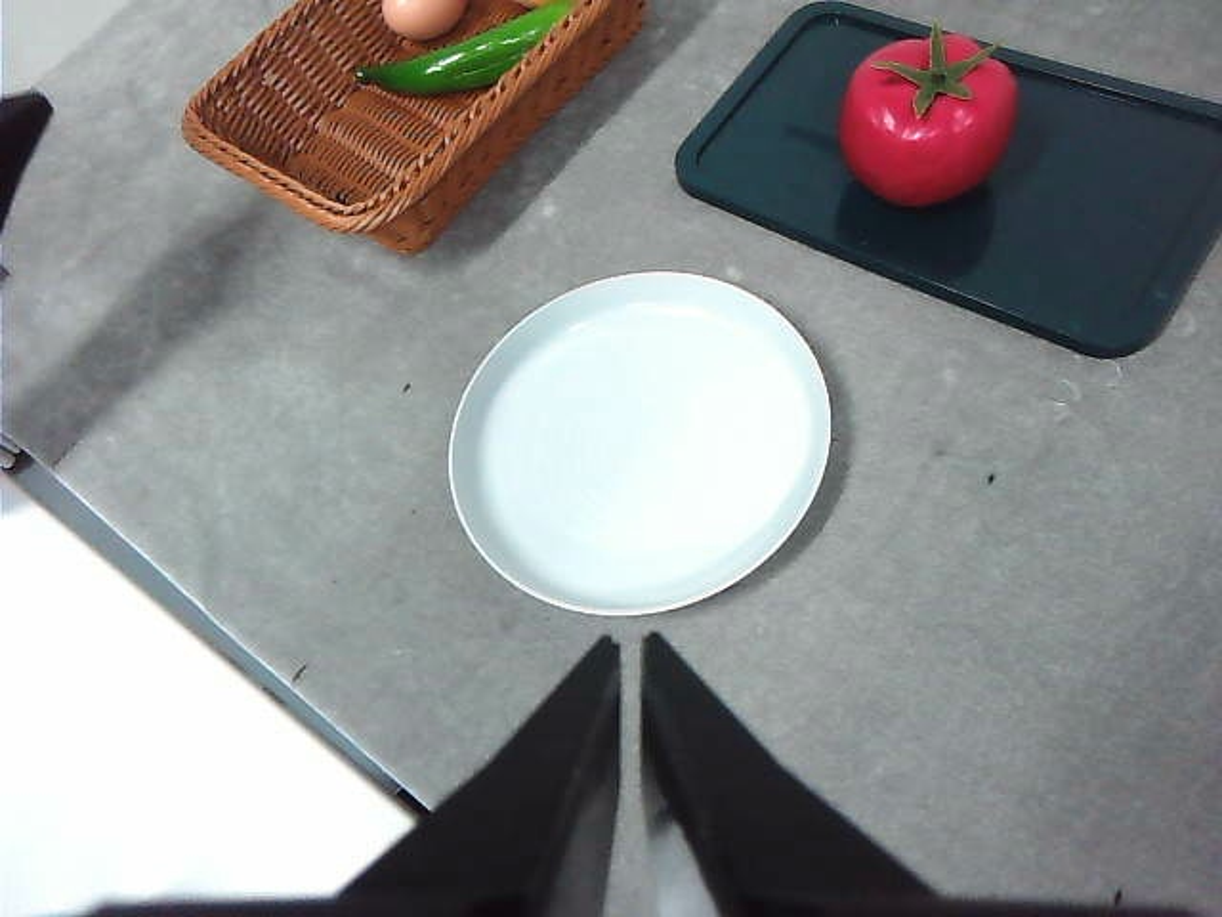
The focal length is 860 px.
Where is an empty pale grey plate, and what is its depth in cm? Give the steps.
Pixel: (640, 440)
Edge pixels: (459, 516), (821, 371)
Size in pixels = sqrt((821 - 459)**2 + (516 - 371)**2) = 390 px
True size ~ 18.6 cm
Depth = focal length * true size / size in pixels = 860 * 18.6 / 390 = 41.0 cm
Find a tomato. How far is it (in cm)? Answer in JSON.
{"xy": [930, 119], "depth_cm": 39.8}
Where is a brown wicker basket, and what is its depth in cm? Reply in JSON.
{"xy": [411, 115], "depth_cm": 56.4}
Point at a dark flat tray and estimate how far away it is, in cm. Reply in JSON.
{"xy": [1127, 213], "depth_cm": 42.4}
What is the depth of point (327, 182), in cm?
55.3
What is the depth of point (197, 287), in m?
0.544
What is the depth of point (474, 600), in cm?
40.7
